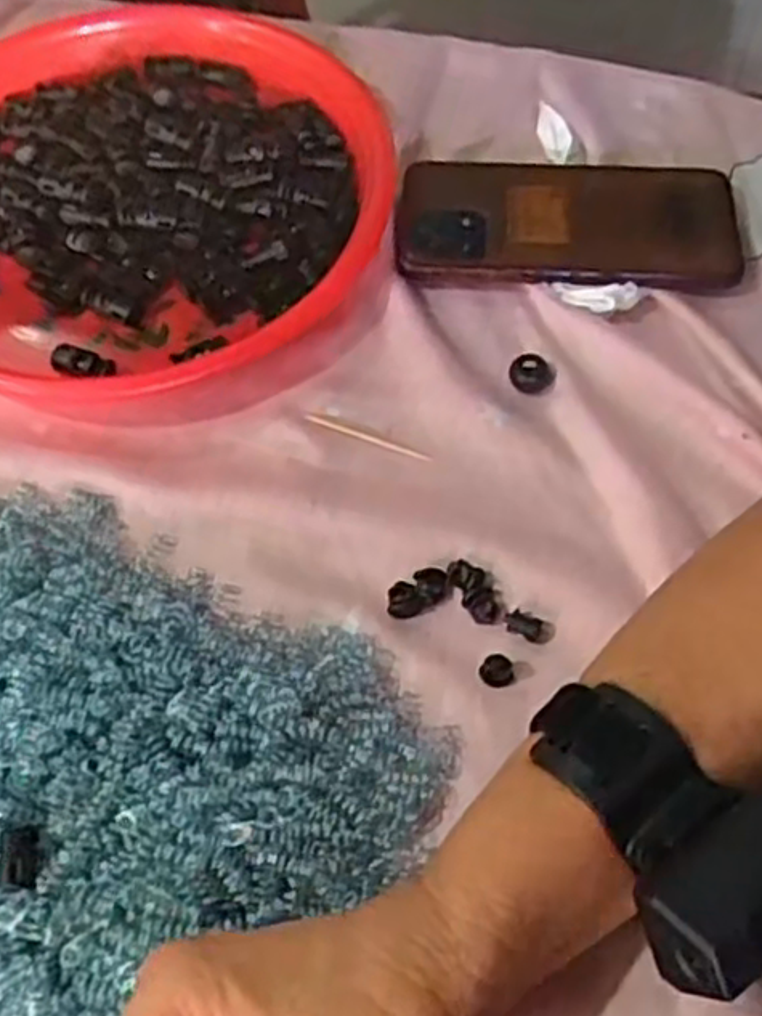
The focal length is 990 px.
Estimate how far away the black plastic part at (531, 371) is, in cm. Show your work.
Opposite edges: (507, 373), (556, 373)
True size parallel to the image plane ≈ 2.2 cm
Size in the image = 556 − 507 = 49 px
Depth = focal length × true size ÷ size in the image = 990 × 2.2 ÷ 49 = 44.4 cm
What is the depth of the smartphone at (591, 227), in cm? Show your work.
Opposite edges: (395, 220), (741, 233)
True size parallel to the image plane ≈ 17.2 cm
Size in the image = √((741 − 395)² + (233 − 220)²) = 346 px
Depth = focal length × true size ÷ size in the image = 990 × 17.2 ÷ 346 = 49.2 cm
